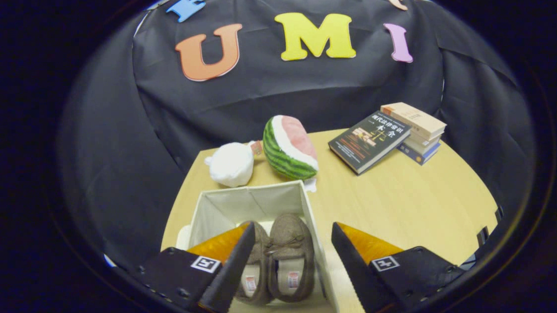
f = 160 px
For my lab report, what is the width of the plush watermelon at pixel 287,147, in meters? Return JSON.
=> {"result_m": 0.140}
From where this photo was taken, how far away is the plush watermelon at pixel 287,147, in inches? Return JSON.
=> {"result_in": 16.7}
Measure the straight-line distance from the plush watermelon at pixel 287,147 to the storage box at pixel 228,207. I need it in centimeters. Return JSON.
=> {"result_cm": 23.0}
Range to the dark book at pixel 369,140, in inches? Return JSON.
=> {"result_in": 19.6}
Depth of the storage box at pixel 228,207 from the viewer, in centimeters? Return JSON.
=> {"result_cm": 29.4}
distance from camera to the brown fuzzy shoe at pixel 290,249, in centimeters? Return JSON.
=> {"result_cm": 26.5}
